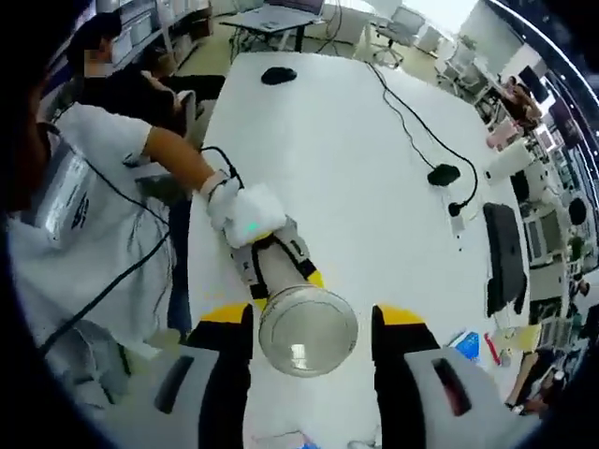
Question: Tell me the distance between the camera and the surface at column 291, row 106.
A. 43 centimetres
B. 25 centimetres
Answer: A.

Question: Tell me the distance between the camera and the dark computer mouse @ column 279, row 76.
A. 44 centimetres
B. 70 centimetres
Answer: A.

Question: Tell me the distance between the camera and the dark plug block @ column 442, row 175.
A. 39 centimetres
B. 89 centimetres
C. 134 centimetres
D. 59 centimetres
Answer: A.

